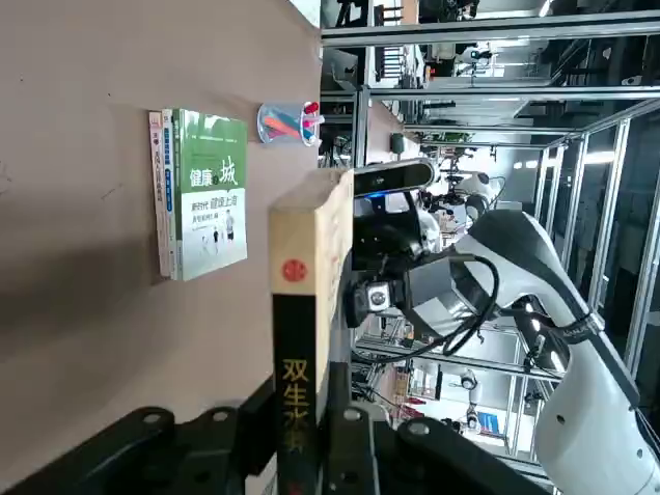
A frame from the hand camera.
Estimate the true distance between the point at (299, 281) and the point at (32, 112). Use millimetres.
433 millimeters.
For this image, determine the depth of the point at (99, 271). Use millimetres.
483 millimeters.
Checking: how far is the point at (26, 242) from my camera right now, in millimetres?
396 millimeters.
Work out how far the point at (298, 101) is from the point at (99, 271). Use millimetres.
699 millimeters.
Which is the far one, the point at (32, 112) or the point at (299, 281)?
The point at (32, 112).
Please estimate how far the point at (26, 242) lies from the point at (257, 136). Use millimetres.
512 millimeters.
